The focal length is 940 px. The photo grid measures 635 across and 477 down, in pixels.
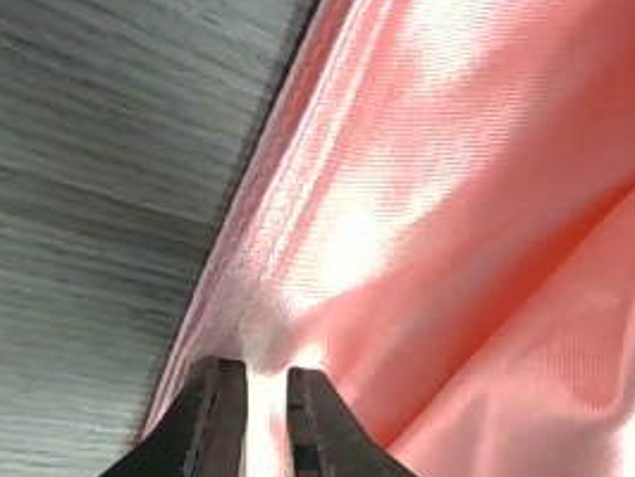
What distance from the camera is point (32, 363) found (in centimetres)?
13.2

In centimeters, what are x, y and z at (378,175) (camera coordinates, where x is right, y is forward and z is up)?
(0.9, 13.4, 0.9)

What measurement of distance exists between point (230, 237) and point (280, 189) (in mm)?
10

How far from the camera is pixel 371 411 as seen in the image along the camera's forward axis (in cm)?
17.1

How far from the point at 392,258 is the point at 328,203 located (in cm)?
1.8

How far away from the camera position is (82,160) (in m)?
0.113

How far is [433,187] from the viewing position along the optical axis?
0.459 ft

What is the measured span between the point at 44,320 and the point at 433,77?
0.063 meters

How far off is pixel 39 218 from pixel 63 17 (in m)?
0.027

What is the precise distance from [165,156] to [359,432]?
0.138 ft

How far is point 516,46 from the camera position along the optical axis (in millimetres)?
130

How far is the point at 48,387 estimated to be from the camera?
5.40 inches

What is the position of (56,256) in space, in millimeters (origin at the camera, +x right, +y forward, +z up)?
(-34, 121, -2)

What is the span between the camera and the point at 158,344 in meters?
0.142

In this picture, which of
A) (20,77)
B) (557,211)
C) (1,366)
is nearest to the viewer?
(20,77)

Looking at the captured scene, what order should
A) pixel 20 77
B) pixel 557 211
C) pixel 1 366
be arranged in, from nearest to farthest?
pixel 20 77
pixel 1 366
pixel 557 211

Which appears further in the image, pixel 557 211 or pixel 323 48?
pixel 557 211

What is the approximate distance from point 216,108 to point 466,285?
61 millimetres

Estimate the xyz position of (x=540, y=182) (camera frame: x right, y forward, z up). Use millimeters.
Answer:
(35, 150, 9)

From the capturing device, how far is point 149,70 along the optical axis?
0.109 metres

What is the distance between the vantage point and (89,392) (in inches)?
5.58

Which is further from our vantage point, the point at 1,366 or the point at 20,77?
the point at 1,366
